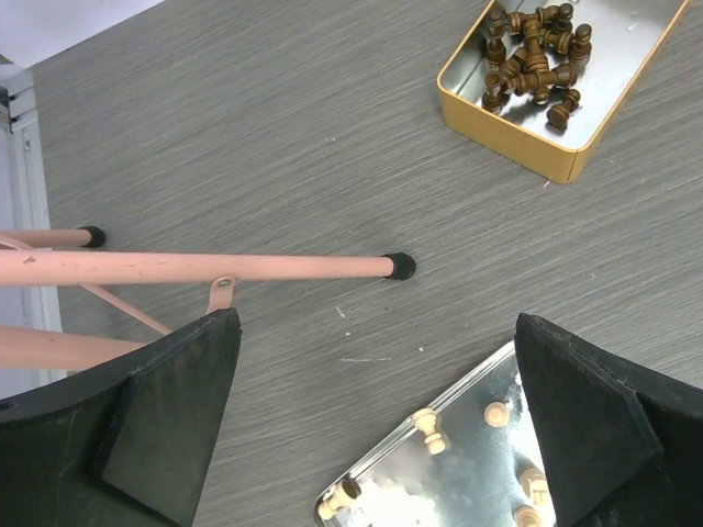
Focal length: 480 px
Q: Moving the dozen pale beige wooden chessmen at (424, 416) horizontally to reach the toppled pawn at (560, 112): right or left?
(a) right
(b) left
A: (a)
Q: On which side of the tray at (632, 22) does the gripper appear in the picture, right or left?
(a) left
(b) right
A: (a)
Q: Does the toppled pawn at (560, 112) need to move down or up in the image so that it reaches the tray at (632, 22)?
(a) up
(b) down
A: (a)
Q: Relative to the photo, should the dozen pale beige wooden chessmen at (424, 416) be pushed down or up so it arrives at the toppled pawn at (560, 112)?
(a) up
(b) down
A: (a)
